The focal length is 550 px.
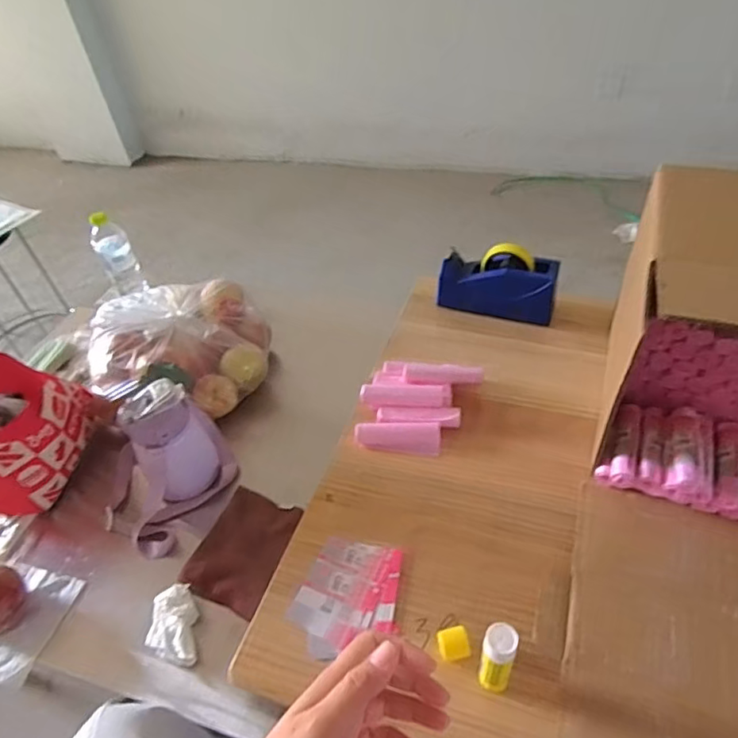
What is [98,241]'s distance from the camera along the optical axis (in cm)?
105.1

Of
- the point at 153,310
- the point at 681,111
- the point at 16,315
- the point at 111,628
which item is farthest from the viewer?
the point at 681,111

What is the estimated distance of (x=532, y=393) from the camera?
847 millimetres

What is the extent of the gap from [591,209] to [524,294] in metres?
1.50

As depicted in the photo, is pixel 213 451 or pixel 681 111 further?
pixel 681 111

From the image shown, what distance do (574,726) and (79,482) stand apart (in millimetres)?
795

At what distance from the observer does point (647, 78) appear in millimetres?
2357

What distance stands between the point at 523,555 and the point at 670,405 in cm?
28.8

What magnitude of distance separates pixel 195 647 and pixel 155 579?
11.5 cm

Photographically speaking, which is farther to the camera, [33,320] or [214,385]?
[33,320]

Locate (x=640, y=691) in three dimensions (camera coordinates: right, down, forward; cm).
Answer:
(27.0, 32.0, 54.9)

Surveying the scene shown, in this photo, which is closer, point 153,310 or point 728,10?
point 153,310

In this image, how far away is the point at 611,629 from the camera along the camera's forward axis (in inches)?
23.38

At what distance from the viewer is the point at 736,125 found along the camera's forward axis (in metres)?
2.28

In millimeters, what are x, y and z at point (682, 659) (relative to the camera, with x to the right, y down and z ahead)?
(322, 299, 567)

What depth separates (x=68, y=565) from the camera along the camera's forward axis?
79.5 centimetres

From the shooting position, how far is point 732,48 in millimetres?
2203

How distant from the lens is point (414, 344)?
96.0 centimetres

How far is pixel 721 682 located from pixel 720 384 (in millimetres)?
341

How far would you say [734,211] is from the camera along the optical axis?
673 millimetres

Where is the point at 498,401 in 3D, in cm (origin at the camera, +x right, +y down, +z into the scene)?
(19.9, 4.9, 84.9)

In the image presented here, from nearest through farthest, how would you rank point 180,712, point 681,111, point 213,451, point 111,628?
point 180,712, point 111,628, point 213,451, point 681,111

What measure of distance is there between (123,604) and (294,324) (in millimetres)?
1268
